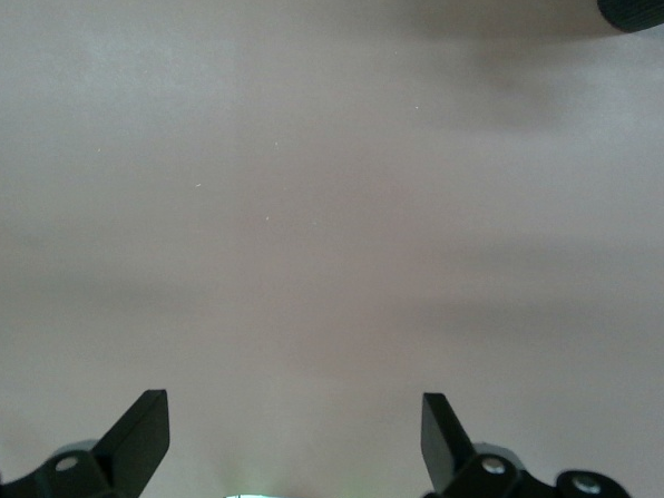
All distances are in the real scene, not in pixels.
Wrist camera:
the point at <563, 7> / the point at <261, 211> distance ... 42.1 centimeters
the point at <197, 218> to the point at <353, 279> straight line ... 21.6 centimeters
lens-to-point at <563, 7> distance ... 48.2 centimeters
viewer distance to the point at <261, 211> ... 54.7 centimeters
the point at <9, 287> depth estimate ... 58.0 centimeters
